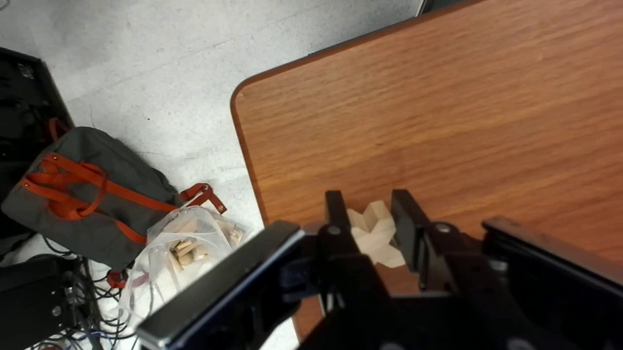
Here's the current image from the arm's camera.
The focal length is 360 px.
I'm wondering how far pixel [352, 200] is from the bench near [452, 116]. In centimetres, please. 6.5 cm.
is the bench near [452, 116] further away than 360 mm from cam No.
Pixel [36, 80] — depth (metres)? 0.989 m.
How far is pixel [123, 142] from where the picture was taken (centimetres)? 101.3 cm.
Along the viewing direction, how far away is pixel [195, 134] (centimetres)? 97.9 cm.
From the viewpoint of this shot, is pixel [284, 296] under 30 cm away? Yes.
